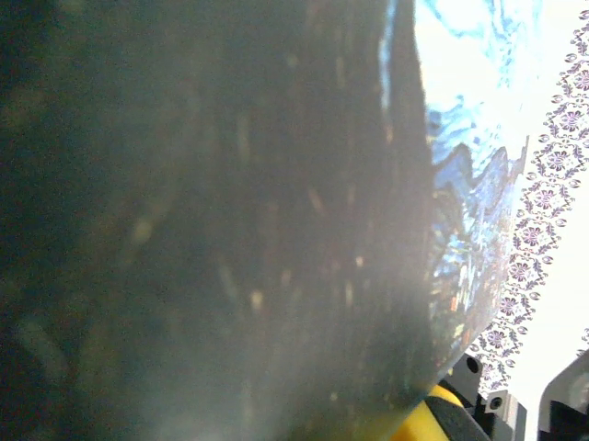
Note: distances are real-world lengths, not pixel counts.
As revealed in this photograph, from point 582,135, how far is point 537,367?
356 mm

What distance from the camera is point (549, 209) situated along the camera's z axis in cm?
54.5

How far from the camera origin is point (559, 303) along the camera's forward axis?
539mm

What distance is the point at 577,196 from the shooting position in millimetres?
526

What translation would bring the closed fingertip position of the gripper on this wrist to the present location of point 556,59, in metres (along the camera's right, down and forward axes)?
(0.401, -0.281, 0.444)

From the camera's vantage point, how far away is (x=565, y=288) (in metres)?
0.535

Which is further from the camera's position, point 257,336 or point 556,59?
point 556,59

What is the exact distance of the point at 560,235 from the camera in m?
0.537

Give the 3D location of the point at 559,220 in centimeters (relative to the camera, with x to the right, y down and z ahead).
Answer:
(40.7, -0.5, 53.8)

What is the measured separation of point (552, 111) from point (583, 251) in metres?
0.213

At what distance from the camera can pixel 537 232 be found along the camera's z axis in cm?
55.4

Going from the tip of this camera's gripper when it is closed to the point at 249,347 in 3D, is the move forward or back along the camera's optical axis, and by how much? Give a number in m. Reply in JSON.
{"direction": "back", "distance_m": 0.049}

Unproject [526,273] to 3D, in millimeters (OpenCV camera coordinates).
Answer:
(374, 78, 562)

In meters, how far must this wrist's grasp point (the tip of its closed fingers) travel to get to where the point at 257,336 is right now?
0.053

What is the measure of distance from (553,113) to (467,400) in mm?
565

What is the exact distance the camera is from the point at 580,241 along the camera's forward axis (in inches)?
20.63

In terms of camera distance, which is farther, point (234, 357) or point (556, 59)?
point (556, 59)

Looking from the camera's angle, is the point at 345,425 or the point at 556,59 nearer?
the point at 345,425

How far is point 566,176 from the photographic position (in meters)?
0.533

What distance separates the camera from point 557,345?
0.542 meters

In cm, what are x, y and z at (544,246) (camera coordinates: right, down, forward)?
(39.3, 3.6, 54.9)

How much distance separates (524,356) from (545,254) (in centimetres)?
16.4

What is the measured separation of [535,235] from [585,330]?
0.150 metres

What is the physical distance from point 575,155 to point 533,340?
287mm
